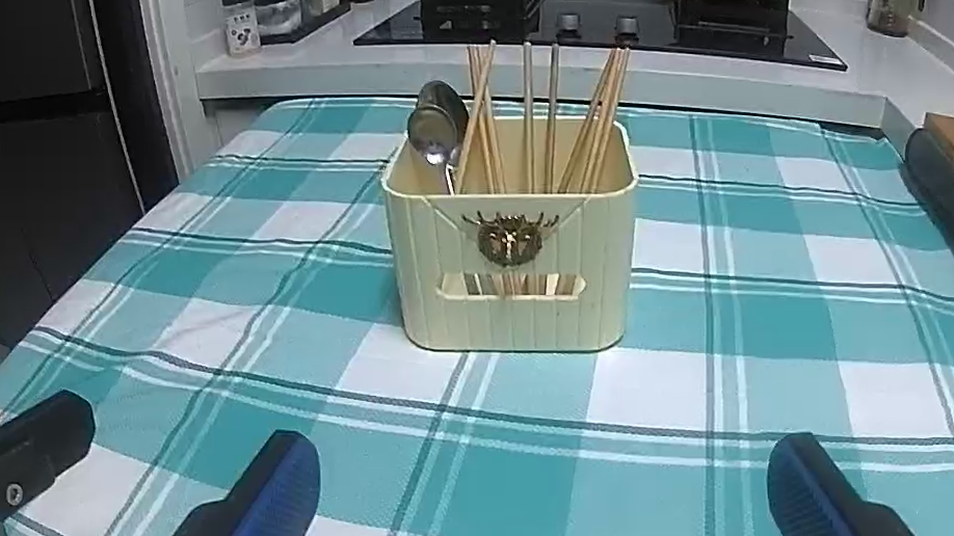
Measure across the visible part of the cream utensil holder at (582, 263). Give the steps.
Actual span: about 15.6 cm
Opposite edges: (393, 253), (632, 235)
Span in pixels = sqrt((632 - 393)^2 + (253 - 235)^2) = 240 px
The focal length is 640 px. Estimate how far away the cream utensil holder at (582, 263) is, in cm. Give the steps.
Depth = focal length * actual span / span in pixels = 640 * 15.6 / 240 = 41.6 cm
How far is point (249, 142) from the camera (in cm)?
78.2
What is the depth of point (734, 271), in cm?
53.0
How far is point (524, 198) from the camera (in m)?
0.384
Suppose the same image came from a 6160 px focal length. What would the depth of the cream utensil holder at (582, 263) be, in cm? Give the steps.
Depth = focal length * actual span / span in pixels = 6160 * 15.6 / 240 = 400.4 cm
